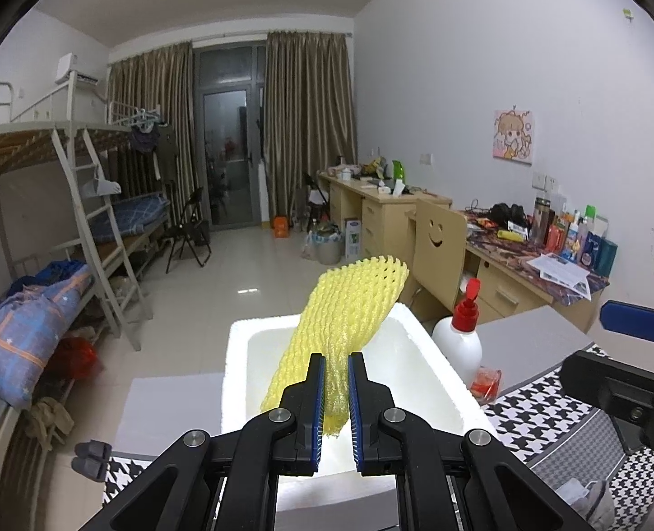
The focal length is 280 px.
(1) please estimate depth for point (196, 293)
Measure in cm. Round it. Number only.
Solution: 210
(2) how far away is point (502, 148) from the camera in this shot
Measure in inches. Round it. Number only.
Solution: 50
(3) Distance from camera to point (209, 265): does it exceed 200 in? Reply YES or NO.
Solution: NO
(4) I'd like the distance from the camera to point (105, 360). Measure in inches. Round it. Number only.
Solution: 51
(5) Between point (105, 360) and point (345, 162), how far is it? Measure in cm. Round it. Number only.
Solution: 323
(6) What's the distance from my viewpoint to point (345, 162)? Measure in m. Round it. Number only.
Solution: 3.33
